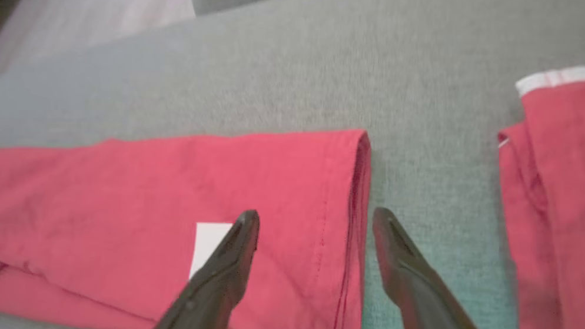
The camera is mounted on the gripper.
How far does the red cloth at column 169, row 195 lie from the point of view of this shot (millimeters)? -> Around 173 mm.
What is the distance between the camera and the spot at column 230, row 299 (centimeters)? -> Around 7.9 cm.
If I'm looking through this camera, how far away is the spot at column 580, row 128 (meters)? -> Around 0.101 m.
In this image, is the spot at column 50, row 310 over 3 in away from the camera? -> Yes.
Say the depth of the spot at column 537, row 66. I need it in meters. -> Around 0.152 m.
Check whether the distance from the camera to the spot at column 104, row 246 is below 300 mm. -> Yes.
